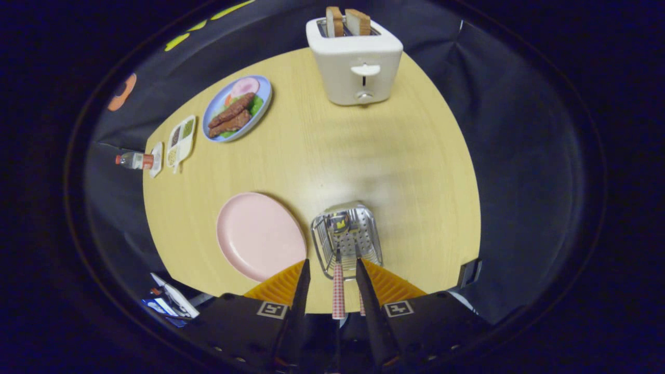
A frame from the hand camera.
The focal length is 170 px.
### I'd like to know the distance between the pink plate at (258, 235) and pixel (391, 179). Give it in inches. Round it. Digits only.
11

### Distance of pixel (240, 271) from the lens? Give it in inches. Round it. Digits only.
10

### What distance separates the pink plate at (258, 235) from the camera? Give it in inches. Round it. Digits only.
11

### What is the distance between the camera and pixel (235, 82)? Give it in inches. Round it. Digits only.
11

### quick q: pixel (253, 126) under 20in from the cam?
Yes.

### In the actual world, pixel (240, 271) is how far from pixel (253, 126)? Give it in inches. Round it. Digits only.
14

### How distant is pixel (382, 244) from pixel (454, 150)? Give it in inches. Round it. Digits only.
10

